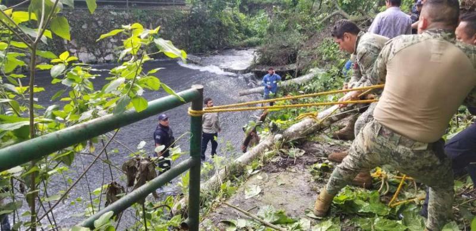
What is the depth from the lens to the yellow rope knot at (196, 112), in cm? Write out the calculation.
Edge pixels: (187, 109), (204, 113)
Physical size parallel to the image plane ≈ 8.9 cm
Apparent size = √((204 - 187)² + (113 - 109)²) = 17 px
Focal length ≈ 330 px
Depth = focal length · physical size / apparent size = 330 · 8.9 / 17 = 172.8 cm
